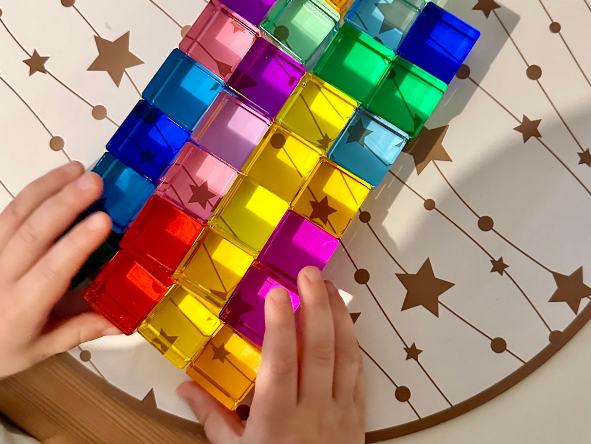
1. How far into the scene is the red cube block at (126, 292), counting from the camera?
about 0.349 meters
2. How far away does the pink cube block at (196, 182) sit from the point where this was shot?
about 0.353 meters
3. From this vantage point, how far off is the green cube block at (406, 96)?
about 0.346 meters
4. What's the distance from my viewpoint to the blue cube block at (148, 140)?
about 0.356 meters
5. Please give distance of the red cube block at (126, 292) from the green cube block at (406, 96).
about 0.139 meters
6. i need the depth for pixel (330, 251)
about 0.347 meters
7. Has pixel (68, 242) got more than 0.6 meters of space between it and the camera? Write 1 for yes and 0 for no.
0
